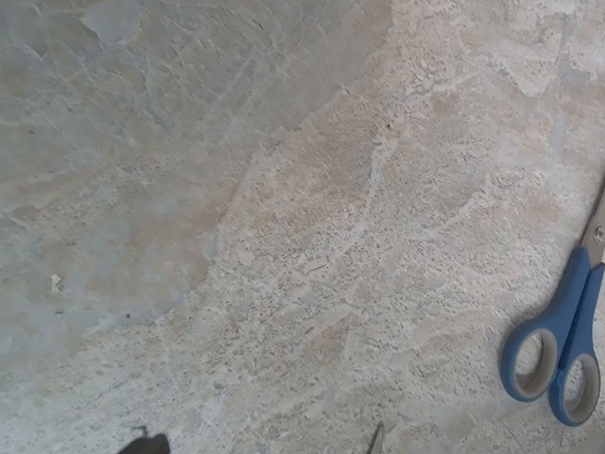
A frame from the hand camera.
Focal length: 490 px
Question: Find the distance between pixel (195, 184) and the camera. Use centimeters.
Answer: 18.0 cm

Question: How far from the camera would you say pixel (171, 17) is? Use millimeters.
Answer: 173 mm

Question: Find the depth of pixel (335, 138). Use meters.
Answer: 0.193 m

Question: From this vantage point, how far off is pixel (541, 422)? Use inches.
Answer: 9.2 in

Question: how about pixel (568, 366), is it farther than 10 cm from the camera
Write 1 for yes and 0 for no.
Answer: 1

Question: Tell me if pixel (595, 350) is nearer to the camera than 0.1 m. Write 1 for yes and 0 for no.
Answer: 0

